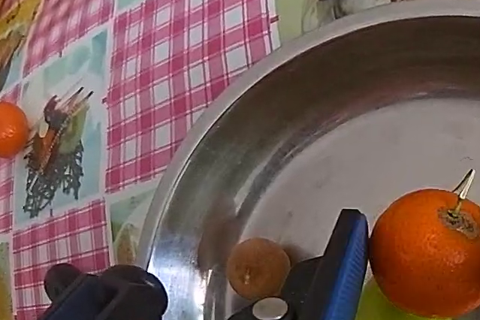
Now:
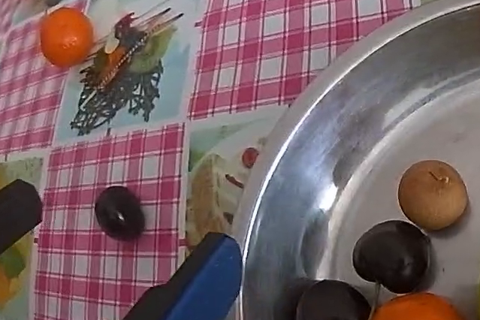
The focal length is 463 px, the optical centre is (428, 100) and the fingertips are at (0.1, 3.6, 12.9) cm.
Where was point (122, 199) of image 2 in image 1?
[65, 274]
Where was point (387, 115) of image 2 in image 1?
[251, 172]
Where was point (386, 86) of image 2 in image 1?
[243, 146]
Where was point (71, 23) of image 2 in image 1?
[6, 116]
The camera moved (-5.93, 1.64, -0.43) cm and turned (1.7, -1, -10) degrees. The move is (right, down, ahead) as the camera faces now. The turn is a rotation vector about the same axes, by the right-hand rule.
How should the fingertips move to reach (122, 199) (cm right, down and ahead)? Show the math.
Same point in image 1: (65, 274)
Lens distortion: too large to triangulate
Estimated depth ≈ 18.2 cm
Right of the camera ≈ -14.6 cm
Down from the camera ≈ 4.7 cm
From the fingertips = (right, down, depth) - fingertips = (-14.6, 4.7, 18.2) - (0.1, 3.6, 12.9) = (-14.7, 1.1, 5.3) cm
Between the fingers? no
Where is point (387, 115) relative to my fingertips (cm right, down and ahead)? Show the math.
Same point in image 1: (251, 172)
Lens distortion: too large to triangulate
Estimated depth ≈ 18.9 cm
Right of the camera = (x - centre x) · depth / focal length = (387 - 428) · 18.9 / 463 = -1.7 cm
Down from the camera = (y - centre y) · depth / focal length = (115 - 100) · 18.9 / 463 = 0.6 cm
From the fingertips = (right, down, depth) - fingertips = (-1.7, 0.6, 18.9) - (0.1, 3.6, 12.9) = (-1.8, -3.0, 6.0) cm
Between the fingers? no
